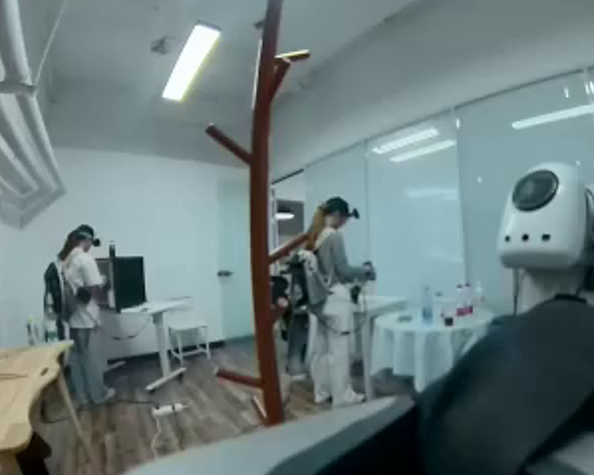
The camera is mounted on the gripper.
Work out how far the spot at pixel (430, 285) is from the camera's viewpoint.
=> roughly 8.0 ft
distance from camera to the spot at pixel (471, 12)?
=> roughly 6.9 ft
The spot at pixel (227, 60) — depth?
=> roughly 11.5 ft
